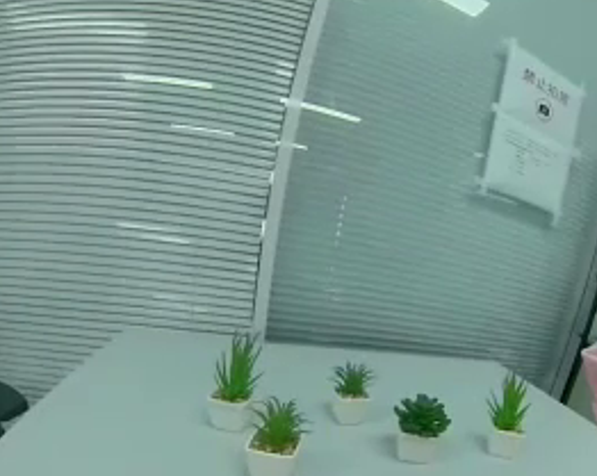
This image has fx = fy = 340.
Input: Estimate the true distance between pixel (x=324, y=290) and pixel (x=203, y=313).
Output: approx. 309 mm
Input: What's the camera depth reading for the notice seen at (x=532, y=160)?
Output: approx. 925 mm
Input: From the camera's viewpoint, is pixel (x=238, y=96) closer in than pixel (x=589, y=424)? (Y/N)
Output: N
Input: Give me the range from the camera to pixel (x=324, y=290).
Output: approx. 893 mm
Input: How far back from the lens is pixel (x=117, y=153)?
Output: approx. 841 mm
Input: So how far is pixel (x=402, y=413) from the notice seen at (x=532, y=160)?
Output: approx. 926 mm
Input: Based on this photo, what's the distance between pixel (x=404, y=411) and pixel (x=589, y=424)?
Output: approx. 490 mm
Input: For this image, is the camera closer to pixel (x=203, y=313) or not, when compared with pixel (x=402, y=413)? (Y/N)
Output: N
